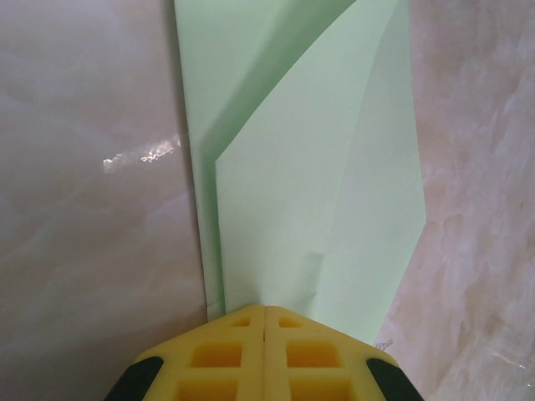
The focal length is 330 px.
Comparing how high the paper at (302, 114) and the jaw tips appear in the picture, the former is higher.
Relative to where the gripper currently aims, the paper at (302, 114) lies 0.4 in right and 2.1 in up.
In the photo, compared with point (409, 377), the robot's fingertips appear higher.
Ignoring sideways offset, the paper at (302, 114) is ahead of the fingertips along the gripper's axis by 1.1 in.
